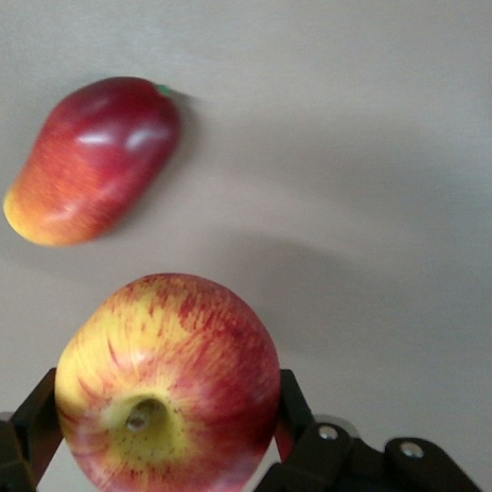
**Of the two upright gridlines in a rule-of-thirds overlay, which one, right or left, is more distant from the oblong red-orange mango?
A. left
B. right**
B. right

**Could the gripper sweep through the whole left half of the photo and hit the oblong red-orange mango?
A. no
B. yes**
B. yes

